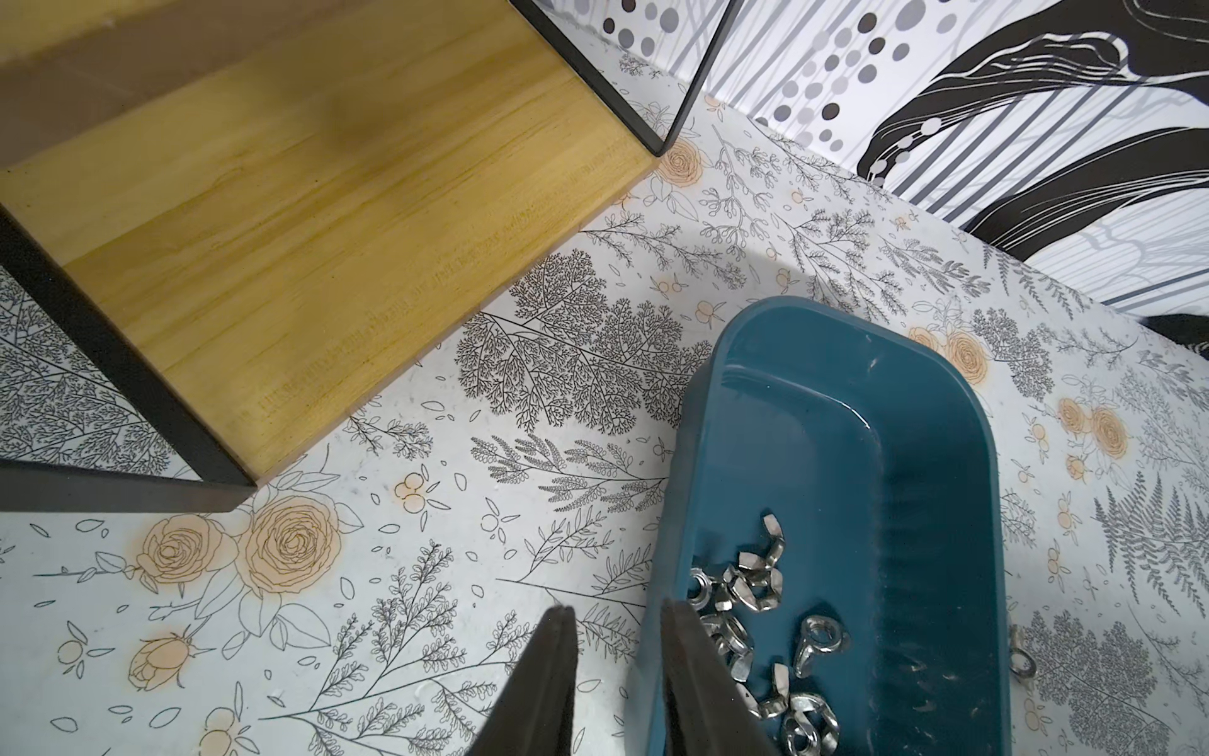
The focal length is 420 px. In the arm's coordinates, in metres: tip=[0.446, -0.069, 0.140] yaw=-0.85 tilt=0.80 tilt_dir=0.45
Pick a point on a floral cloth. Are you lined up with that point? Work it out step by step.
Floral cloth: pixel (325, 620)
Where the gripper would land if it went straight down: (542, 562)
Gap right in the picture ≈ -0.092 m
Gap up in the picture ≈ -0.020 m
Picture right, in the arm's axes = (cos(yaw), sin(yaw)) = (cos(-0.85), sin(-0.85)) = (0.660, -0.751)
Picture up, in the arm's axes = (-sin(yaw), cos(yaw)) = (0.751, 0.660)
Move = gap right · picture right + gap up · picture up = -0.092 · (0.660, -0.751) + (-0.020) · (0.751, 0.660) = (-0.076, 0.056) m
Goal = tip + move = (0.446, -0.069) + (-0.076, 0.056) = (0.370, -0.013) m
Length of the move = √((-0.076)² + 0.056²) = 0.094 m
Lined up (within 0.02 m)? 0.094 ≥ 0.02, so no
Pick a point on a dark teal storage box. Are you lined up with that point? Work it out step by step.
Dark teal storage box: pixel (837, 431)
Where the gripper would land if it went straight down: (542, 562)
Gap right in the picture ≈ 0.184 m
Gap up in the picture ≈ 0.069 m
Picture right, in the arm's axes = (cos(yaw), sin(yaw)) = (cos(-0.85), sin(-0.85)) = (0.660, -0.751)
Picture up, in the arm's axes = (-sin(yaw), cos(yaw)) = (0.751, 0.660)
Move = gap right · picture right + gap up · picture up = 0.184 · (0.660, -0.751) + 0.069 · (0.751, 0.660) = (0.173, -0.093) m
Goal = tip + move = (0.446, -0.069) + (0.173, -0.093) = (0.619, -0.162) m
Length of the move = √(0.173² + (-0.093)²) = 0.196 m
Lined up (within 0.02 m)? 0.196 ≥ 0.02, so no
